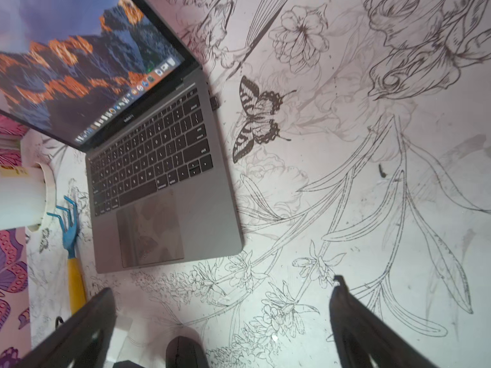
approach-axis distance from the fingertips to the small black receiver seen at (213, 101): 211 mm
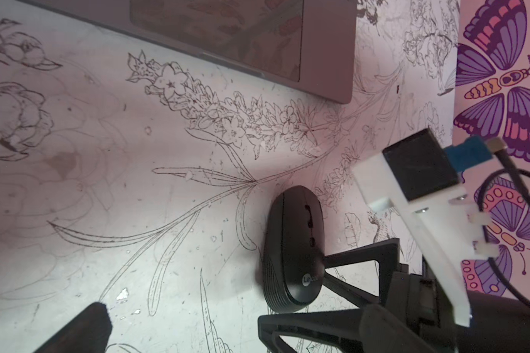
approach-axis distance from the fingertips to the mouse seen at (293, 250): 90 mm
